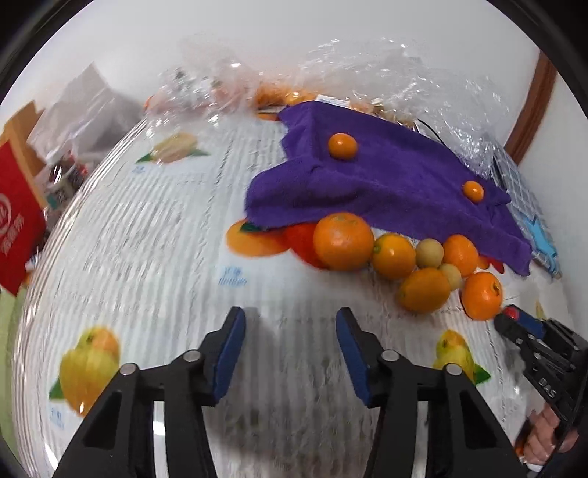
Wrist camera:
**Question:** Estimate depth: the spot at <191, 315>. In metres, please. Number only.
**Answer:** 0.119

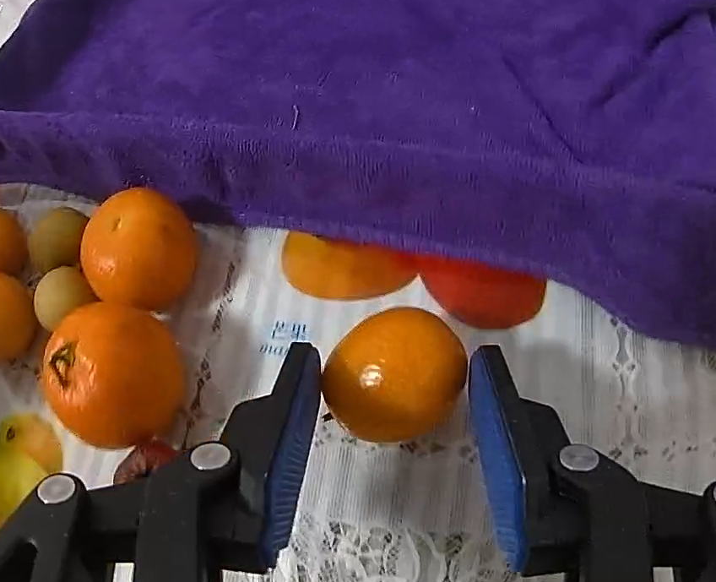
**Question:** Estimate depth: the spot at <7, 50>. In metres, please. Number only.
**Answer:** 0.212

